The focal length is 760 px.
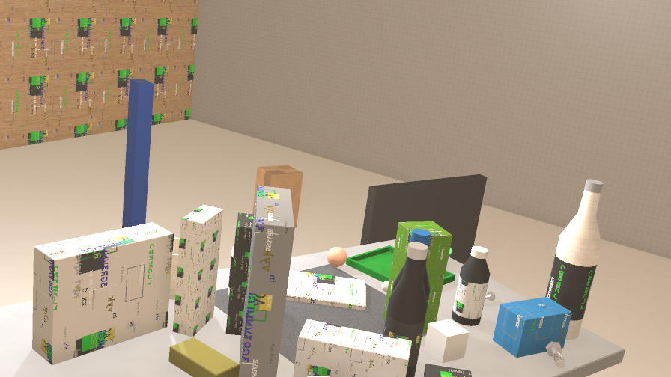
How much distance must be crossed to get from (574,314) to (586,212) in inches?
7.64

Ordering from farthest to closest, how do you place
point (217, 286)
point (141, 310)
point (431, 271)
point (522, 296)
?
point (522, 296) > point (217, 286) > point (431, 271) > point (141, 310)

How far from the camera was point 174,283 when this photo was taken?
135.3 centimetres

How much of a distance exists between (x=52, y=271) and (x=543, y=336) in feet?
2.726

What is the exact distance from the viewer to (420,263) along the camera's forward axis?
44.53 inches

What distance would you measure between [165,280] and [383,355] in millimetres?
387

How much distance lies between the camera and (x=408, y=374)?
1173 mm

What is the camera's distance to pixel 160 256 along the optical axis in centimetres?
121.1

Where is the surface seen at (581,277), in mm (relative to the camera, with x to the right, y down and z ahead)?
(450, 162, 1383)

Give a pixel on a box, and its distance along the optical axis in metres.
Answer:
(266, 282), 1.040 metres

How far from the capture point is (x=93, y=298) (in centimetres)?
113.6

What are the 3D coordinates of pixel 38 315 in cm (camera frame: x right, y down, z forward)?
(-44.0, 18.8, 112.2)

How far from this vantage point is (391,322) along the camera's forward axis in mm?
1154

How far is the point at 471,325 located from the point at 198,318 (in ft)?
1.681

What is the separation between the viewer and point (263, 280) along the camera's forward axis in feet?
3.407

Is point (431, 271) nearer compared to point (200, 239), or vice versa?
point (200, 239)

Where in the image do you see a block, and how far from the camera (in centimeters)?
[201,360], 113.2 centimeters

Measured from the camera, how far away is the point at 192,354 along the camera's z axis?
3.756 feet

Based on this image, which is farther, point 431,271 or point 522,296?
point 522,296
